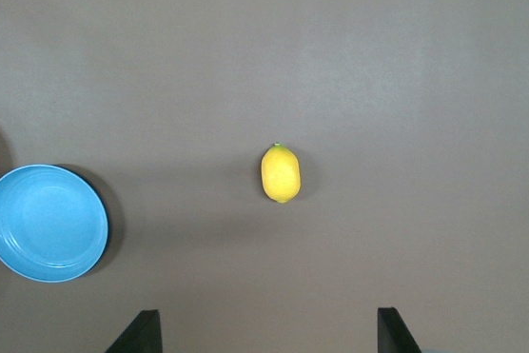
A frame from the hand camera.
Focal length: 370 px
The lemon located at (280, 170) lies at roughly 0.546 m from the camera.
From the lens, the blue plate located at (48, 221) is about 0.603 m away.
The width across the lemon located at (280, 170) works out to 0.056 m.
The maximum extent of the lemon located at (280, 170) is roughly 0.089 m.
